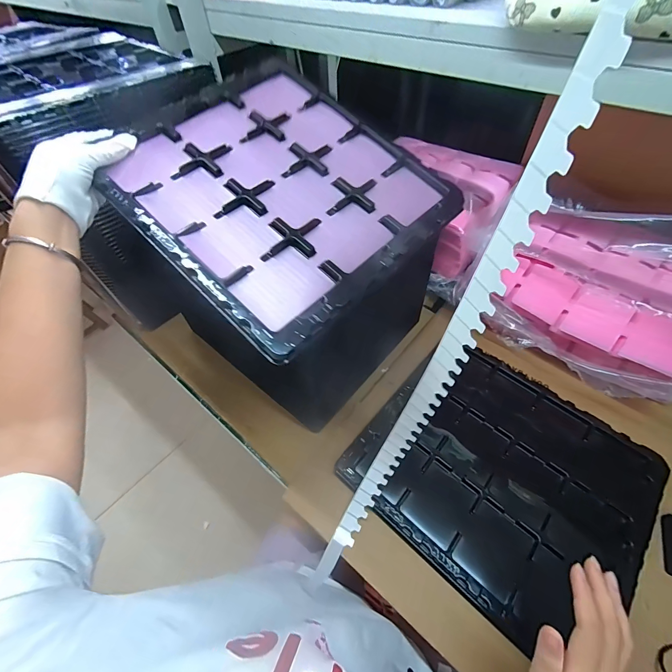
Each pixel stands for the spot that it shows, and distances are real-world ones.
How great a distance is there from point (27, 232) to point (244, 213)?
0.714ft

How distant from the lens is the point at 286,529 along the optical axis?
1.790ft

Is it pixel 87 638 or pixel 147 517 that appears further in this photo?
pixel 147 517

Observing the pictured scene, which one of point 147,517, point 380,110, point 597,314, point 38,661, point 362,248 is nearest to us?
point 38,661

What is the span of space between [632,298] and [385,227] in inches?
16.43

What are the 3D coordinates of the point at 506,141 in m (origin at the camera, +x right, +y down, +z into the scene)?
(0.416, -0.475, 0.800)

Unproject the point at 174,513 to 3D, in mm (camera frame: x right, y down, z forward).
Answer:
(-555, 611, 1124)

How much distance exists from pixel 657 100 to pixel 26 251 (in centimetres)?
62.0

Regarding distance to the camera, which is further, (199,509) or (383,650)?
(199,509)

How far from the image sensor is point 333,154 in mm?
436

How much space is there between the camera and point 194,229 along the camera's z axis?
0.366 m

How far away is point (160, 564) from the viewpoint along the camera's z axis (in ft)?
3.444

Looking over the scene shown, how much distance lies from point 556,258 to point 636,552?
17.38 inches

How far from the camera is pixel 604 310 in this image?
0.503 metres

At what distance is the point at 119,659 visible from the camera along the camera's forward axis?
0.213 m

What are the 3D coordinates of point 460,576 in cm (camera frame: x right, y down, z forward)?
(15.5, 30.1, 40.8)

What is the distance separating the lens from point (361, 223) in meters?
0.402

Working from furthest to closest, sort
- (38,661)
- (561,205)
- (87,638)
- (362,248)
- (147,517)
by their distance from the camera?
(147,517) → (561,205) → (362,248) → (87,638) → (38,661)

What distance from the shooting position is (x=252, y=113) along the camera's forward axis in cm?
44.9

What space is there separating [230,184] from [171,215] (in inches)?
3.13

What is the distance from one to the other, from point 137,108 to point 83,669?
2.134 feet

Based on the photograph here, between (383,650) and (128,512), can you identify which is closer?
(383,650)

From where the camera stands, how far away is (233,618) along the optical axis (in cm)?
28.4
